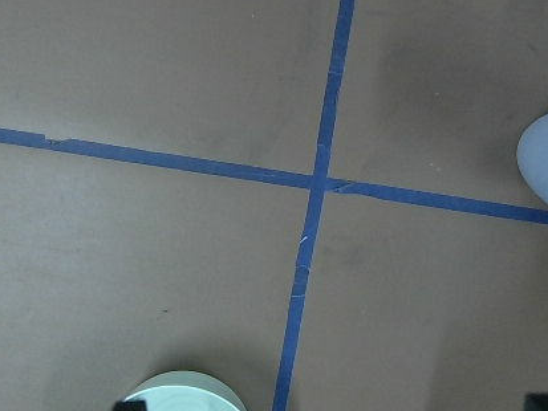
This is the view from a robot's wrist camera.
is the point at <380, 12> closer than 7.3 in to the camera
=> no
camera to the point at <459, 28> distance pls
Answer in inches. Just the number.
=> 16.0
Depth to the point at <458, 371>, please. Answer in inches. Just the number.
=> 18.0
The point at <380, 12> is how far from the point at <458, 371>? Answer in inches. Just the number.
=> 10.5
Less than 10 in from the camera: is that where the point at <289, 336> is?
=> no
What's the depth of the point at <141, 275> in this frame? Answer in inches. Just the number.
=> 17.4
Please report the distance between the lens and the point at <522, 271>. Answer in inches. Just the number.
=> 17.4
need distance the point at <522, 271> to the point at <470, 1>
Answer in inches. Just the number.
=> 7.6
